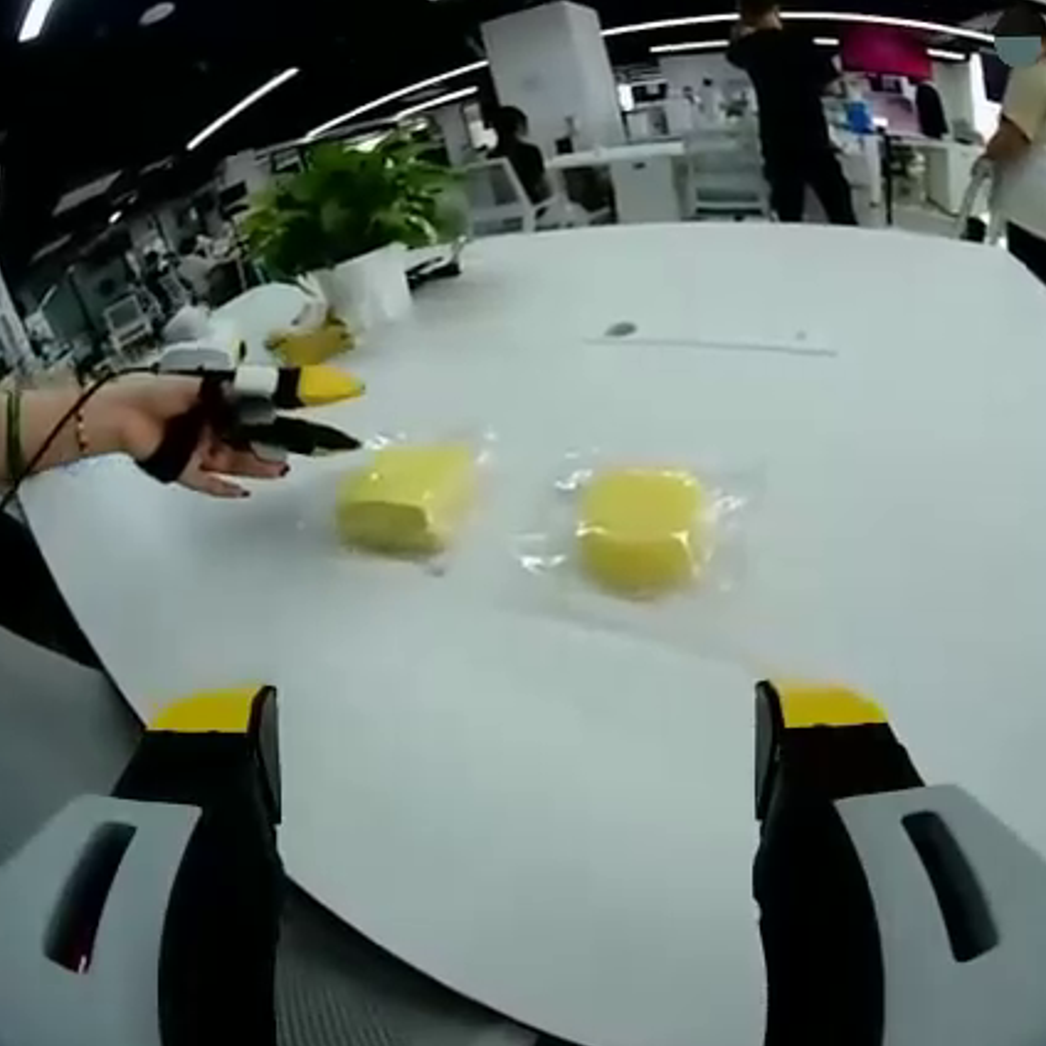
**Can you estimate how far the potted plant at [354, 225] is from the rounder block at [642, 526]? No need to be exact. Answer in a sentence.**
They're about 66cm apart.

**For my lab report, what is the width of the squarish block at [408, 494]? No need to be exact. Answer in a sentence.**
That'd be about 10cm.

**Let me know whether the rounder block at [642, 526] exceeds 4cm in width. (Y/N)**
Y

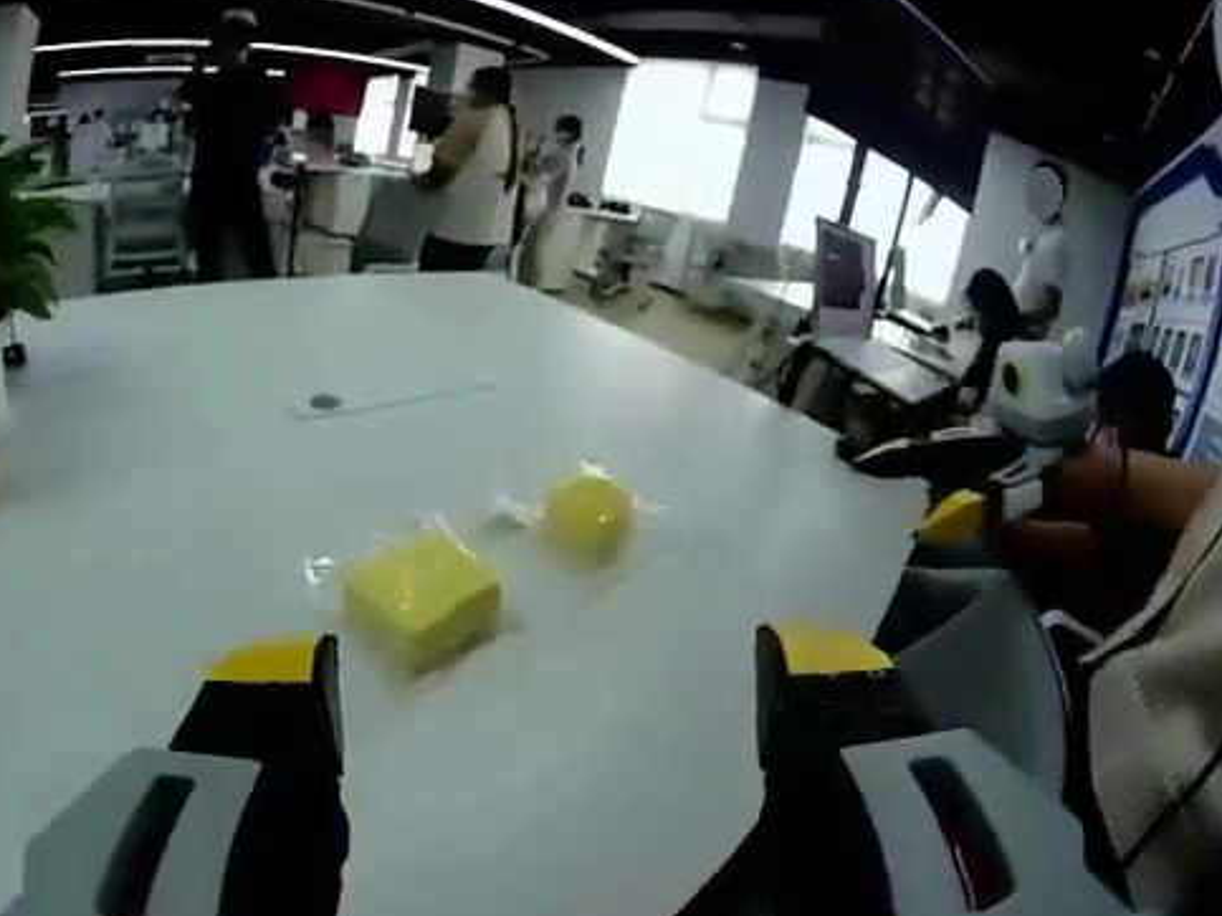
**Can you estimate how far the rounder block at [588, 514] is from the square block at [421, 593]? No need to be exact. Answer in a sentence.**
They're about 17cm apart.

